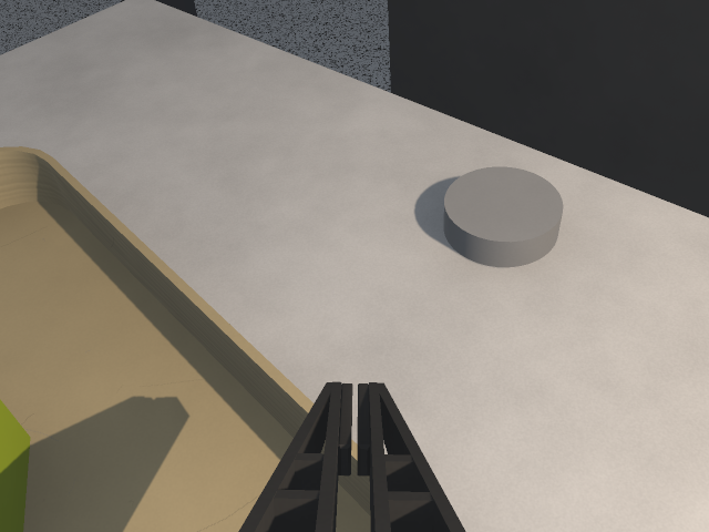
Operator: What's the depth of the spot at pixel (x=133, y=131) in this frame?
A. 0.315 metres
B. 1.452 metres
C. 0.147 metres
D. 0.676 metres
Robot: A. 0.315 metres
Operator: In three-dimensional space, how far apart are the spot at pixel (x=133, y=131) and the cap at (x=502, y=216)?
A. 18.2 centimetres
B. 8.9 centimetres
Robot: A. 18.2 centimetres
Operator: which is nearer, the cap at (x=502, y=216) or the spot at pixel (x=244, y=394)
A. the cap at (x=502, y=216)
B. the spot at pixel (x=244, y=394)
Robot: B. the spot at pixel (x=244, y=394)
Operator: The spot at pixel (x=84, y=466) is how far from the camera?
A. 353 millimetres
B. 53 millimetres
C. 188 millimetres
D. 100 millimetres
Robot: C. 188 millimetres
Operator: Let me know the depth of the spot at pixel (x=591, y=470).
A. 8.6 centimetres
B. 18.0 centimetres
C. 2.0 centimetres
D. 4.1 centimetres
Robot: B. 18.0 centimetres
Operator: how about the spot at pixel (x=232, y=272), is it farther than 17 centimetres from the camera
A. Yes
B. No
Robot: A. Yes
